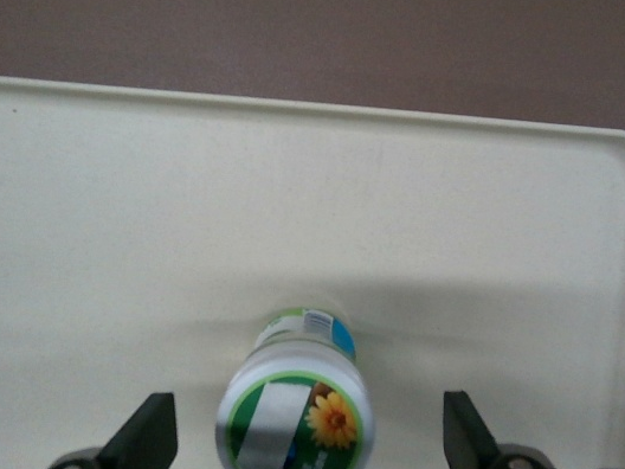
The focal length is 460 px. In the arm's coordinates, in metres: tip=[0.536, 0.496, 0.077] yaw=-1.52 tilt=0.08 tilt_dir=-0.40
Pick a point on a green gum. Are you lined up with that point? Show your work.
Green gum: at (296, 438)
Going straight down, the gripper lands at: (311, 395)
Error right in the picture ≈ -0.006 m
Error up in the picture ≈ -0.012 m
Picture right, in the arm's axes = (cos(yaw), sin(yaw)) = (cos(-1.52), sin(-1.52)) = (0.051, -0.999)
Picture up, in the arm's axes = (-sin(yaw), cos(yaw)) = (0.999, 0.051)
Move = error right × picture right + error up × picture up = -0.006 × (0.051, -0.999) + (-0.012) × (0.999, 0.051) = (-0.012, 0.005) m
Target = tip + move = (0.536, 0.496) + (-0.012, 0.005) = (0.524, 0.501) m
Length of the move = √((-0.012)² + 0.005²) = 0.013 m
Lined up (within 0.02 m)? 0.013 < 0.02, so yes
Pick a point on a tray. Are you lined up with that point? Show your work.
Tray: at (100, 192)
Going straight down, the gripper lands at: (311, 395)
Error right in the picture ≈ -0.106 m
Error up in the picture ≈ 0.074 m
Picture right, in the arm's axes = (cos(yaw), sin(yaw)) = (cos(-1.52), sin(-1.52)) = (0.051, -0.999)
Picture up, in the arm's axes = (-sin(yaw), cos(yaw)) = (0.999, 0.051)
Move = error right × picture right + error up × picture up = -0.106 × (0.051, -0.999) + 0.074 × (0.999, 0.051) = (0.069, 0.110) m
Target = tip + move = (0.536, 0.496) + (0.069, 0.110) = (0.605, 0.606) m
Length of the move = √(0.069² + 0.110²) = 0.130 m
Lined up (within 0.02 m)? 0.130 ≥ 0.02, so no
